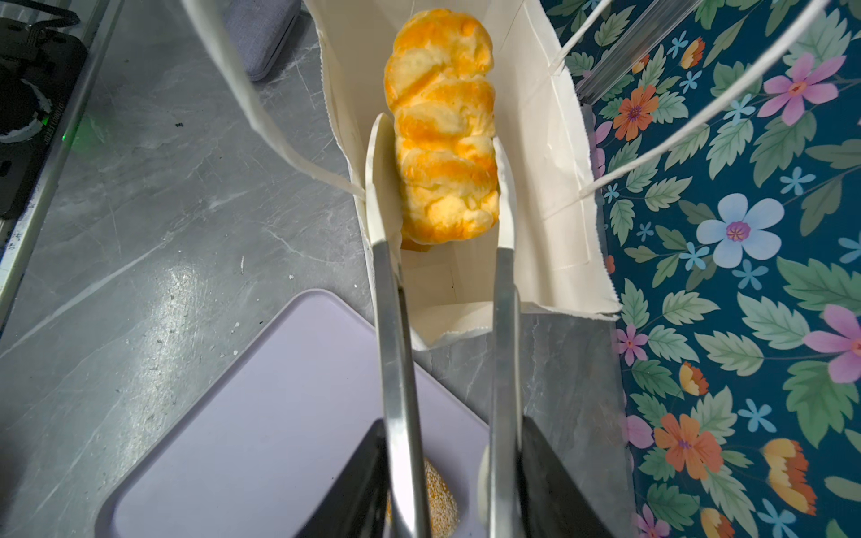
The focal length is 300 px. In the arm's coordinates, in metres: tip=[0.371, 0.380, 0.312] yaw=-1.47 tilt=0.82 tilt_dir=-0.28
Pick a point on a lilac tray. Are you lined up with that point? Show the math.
Lilac tray: at (237, 475)
Where the gripper would land if lowered vertically: (447, 431)
Error right in the image ≈ -0.105 m
Error up in the image ≈ -0.086 m
Image right, in the arm's axes = (cos(yaw), sin(yaw)) = (cos(-1.47), sin(-1.47)) = (0.101, -0.995)
Image up, in the arm's axes = (-sin(yaw), cos(yaw)) = (0.995, 0.101)
Move = error right × image right + error up × image up = -0.105 × (0.101, -0.995) + (-0.086) × (0.995, 0.101) = (-0.096, 0.096) m
Goal = tip + move = (0.371, 0.380) + (-0.096, 0.096) = (0.275, 0.476) m
Distance to move = √((-0.096)² + 0.096²) = 0.136 m
Lined up (within 0.02 m)? 0.136 ≥ 0.02, so no
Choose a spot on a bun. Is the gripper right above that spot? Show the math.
Bun: at (441, 94)
Where the gripper would land if lowered vertically: (447, 431)
Error right in the image ≈ 0.001 m
Error up in the image ≈ 0.131 m
Image right, in the arm's axes = (cos(yaw), sin(yaw)) = (cos(-1.47), sin(-1.47)) = (0.101, -0.995)
Image up, in the arm's axes = (-sin(yaw), cos(yaw)) = (0.995, 0.101)
Move = error right × image right + error up × image up = 0.001 × (0.101, -0.995) + 0.131 × (0.995, 0.101) = (0.130, 0.012) m
Goal = tip + move = (0.371, 0.380) + (0.130, 0.012) = (0.501, 0.392) m
Distance to move = √(0.130² + 0.012²) = 0.131 m
Lined up (within 0.02 m)? 0.131 ≥ 0.02, so no
